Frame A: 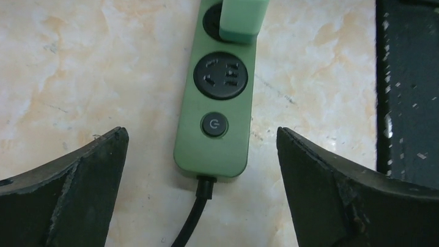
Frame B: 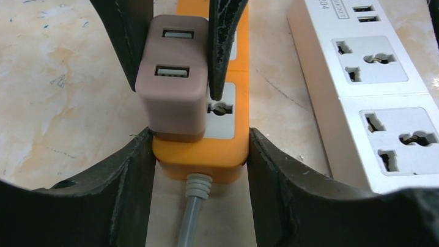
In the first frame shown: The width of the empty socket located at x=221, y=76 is 4 centimeters.
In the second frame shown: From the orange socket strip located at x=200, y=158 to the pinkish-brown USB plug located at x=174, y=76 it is 5 centimeters.
